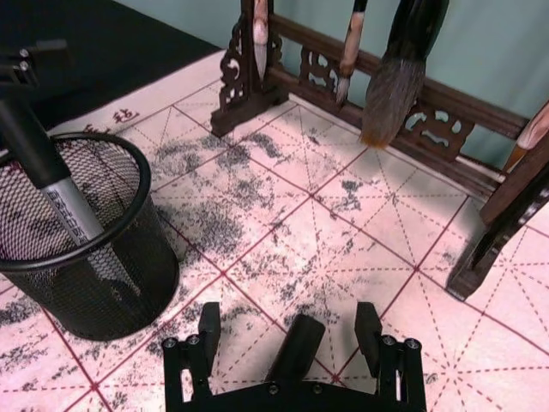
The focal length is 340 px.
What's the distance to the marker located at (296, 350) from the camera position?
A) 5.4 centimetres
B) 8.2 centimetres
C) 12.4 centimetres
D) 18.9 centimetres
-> D
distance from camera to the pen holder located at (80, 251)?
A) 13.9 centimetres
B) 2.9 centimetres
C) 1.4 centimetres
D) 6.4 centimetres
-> A
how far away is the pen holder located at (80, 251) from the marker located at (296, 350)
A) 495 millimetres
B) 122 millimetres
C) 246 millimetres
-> B
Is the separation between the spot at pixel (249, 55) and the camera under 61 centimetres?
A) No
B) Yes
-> B
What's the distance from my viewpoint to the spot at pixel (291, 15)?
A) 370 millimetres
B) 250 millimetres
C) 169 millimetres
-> A
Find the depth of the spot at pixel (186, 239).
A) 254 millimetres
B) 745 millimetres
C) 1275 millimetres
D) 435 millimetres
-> A
